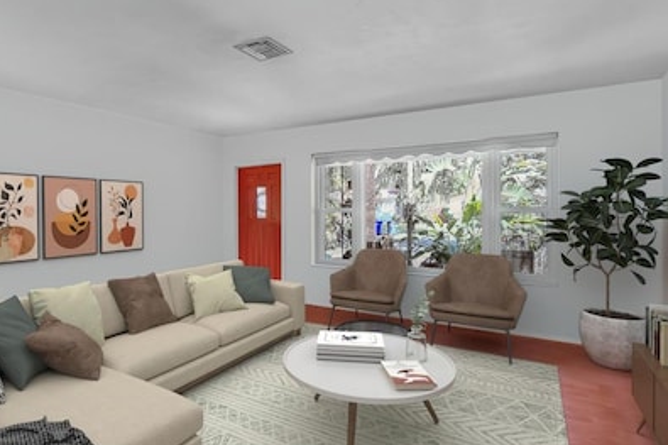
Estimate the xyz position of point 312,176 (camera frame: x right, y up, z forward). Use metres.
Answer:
(-0.35, 0.64, 5.50)

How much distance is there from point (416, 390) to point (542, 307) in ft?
9.20

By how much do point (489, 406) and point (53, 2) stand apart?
12.1 feet

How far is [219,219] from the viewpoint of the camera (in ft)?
20.1

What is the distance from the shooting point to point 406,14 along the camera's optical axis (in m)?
2.44

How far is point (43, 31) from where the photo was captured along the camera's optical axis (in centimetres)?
237

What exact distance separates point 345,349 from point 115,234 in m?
3.30

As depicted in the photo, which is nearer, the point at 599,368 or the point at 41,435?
the point at 41,435

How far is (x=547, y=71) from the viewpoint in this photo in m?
3.61

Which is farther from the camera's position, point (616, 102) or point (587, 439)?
point (616, 102)

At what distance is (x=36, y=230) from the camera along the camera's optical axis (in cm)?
370

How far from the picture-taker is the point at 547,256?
14.6ft

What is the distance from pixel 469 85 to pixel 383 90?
30.9 inches

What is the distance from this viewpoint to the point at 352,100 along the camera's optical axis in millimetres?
4267

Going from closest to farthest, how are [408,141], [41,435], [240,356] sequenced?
[41,435], [240,356], [408,141]

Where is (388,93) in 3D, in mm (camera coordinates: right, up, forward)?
(503, 1298, 4095)

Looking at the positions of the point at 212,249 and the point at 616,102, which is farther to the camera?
the point at 212,249

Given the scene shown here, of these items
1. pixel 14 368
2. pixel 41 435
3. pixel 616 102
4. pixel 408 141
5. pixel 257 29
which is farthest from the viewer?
pixel 408 141

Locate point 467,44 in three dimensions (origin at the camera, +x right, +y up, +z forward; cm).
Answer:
(91, 126, 294)

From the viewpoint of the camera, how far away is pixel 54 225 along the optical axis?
3.85 meters

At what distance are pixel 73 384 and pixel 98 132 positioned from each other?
321cm

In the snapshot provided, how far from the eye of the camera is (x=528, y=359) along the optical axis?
3829 mm

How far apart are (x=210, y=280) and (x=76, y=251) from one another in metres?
1.76
